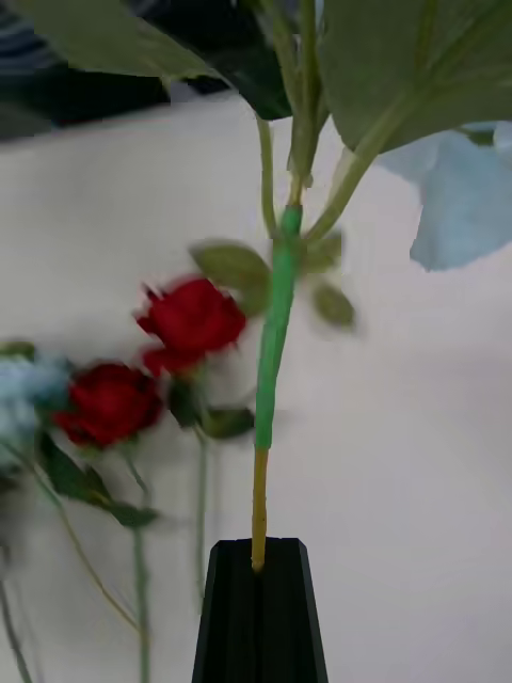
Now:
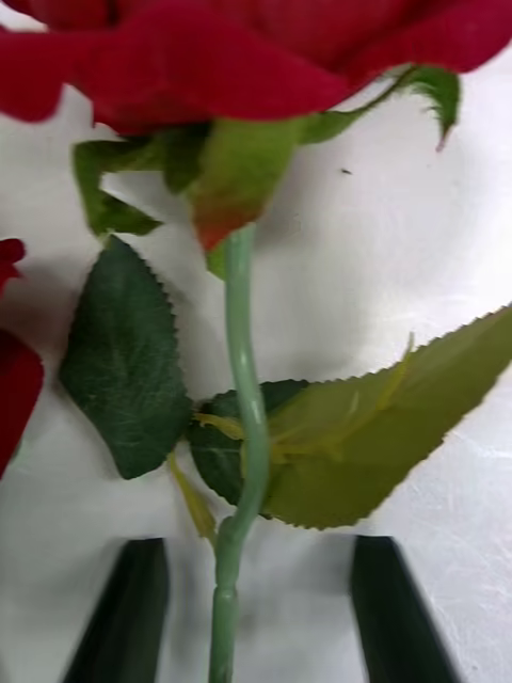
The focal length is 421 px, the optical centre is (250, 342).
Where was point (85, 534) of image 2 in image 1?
[172, 444]
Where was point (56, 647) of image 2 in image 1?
[165, 476]
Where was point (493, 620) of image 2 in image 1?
[281, 469]
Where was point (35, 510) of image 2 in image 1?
[159, 438]
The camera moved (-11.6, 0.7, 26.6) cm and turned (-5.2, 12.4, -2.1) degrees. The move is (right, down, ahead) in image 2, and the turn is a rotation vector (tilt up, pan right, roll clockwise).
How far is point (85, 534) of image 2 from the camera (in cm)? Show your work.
Match in image 1: (172, 444)
Lens distortion: small
Corrected for the turn = (172, 444) rotated by (5.2, -12.4, 2.1) degrees = (71, 405)
Shift in y = 405 - 534 = -129 px
Pixels from centre = 405 - 342 = 63 px
Depth = (focal length · move down - pixels from centre · move ahead) / shift = (421 · 0.7 - 63 · 26.6) / (-129) = (294.7 - 1675.8) / (-129) = -1381.1 / (-129) = 10.7 cm
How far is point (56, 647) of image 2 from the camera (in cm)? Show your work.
Match in image 1: (165, 476)
Lens distortion: small
Corrected for the turn = (165, 476) rotated by (5.2, -12.4, 2.1) degrees = (63, 438)
Shift in y = 438 - 647 = -209 px
Pixels from centre = 438 - 342 = 96 px
Depth = (focal length · move down - pixels from centre · move ahead) / shift = (421 · 0.7 - 96 · 26.6) / (-209) = (294.7 - 2553.6) / (-209) = -2258.9 / (-209) = 10.8 cm
